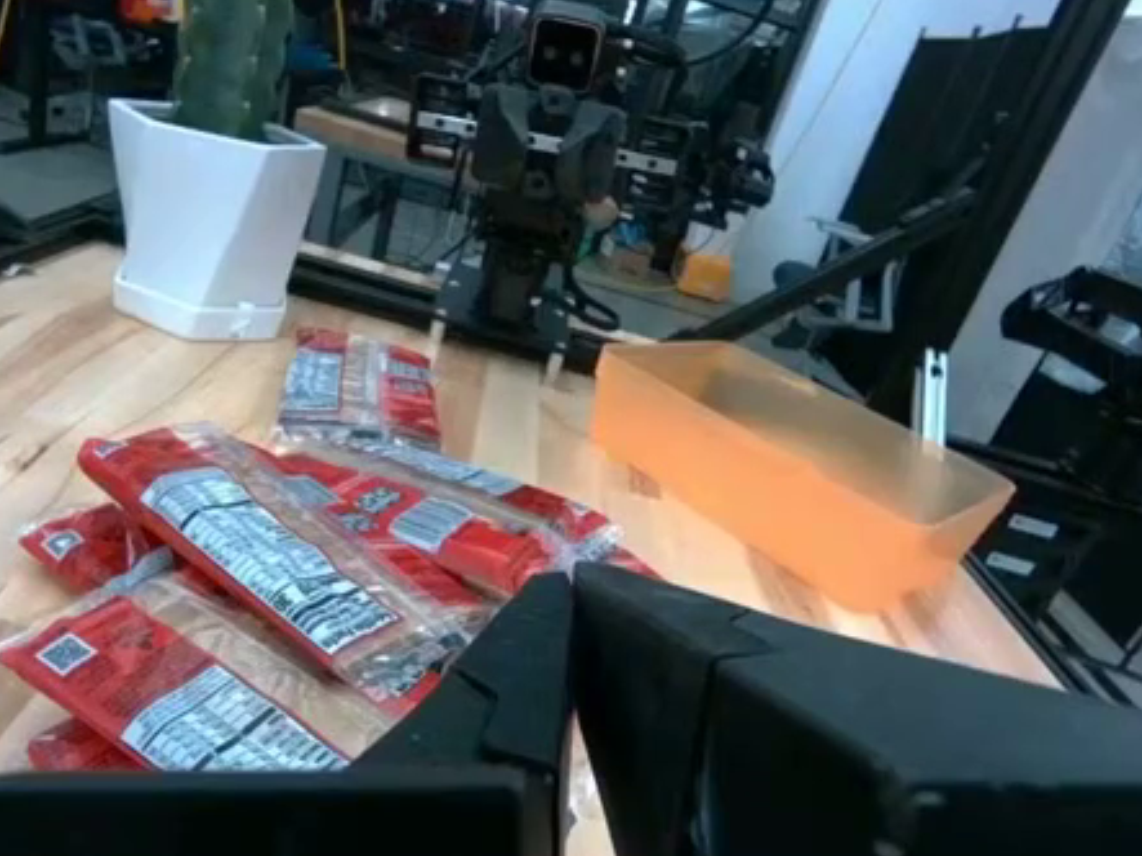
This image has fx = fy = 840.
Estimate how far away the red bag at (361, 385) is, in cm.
58.7
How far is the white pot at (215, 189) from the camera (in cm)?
58.8
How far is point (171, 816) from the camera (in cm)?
3.5
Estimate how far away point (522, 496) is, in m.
0.446
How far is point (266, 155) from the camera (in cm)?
55.2
